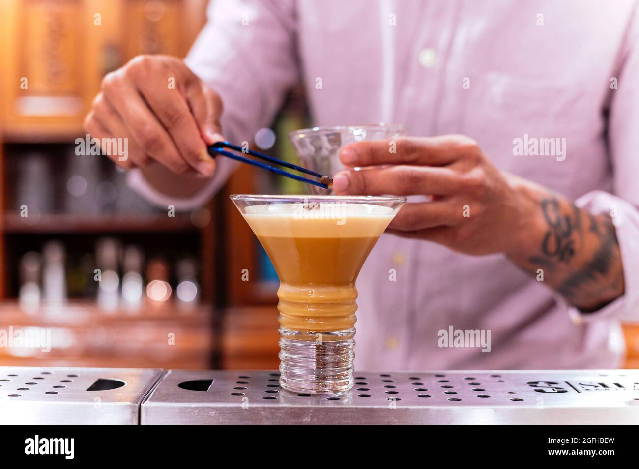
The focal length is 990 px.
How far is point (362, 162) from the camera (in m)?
0.807
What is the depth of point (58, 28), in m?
1.846
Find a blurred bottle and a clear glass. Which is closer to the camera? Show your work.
Blurred bottle: pixel (53, 276), depth ≈ 190.4 cm
Clear glass: pixel (317, 277), depth ≈ 73.6 cm
Comparison: 73.6 < 190.4
Closer to the camera: clear glass
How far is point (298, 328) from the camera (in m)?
0.736
